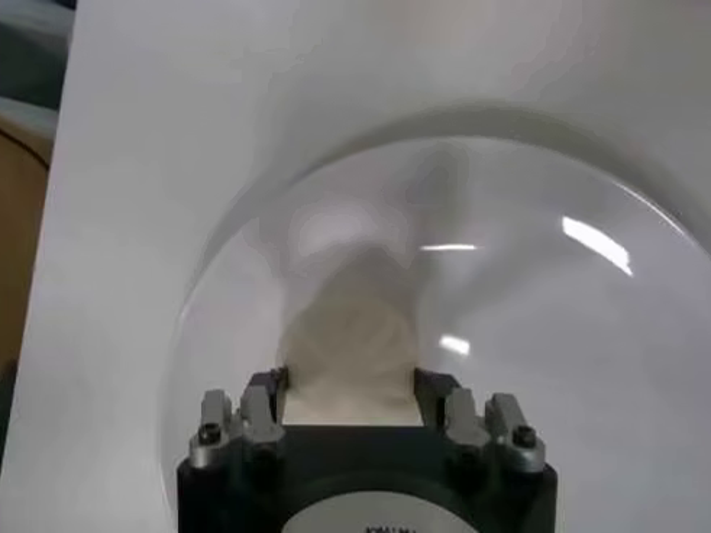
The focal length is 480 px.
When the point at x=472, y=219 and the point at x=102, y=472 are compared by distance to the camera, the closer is the point at x=472, y=219.
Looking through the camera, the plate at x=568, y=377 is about 265 mm away.
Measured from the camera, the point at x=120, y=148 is 275 mm away.
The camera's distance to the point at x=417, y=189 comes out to 246 mm.
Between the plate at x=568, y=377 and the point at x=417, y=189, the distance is 133 mm.
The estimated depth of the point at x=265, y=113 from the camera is 269 mm.
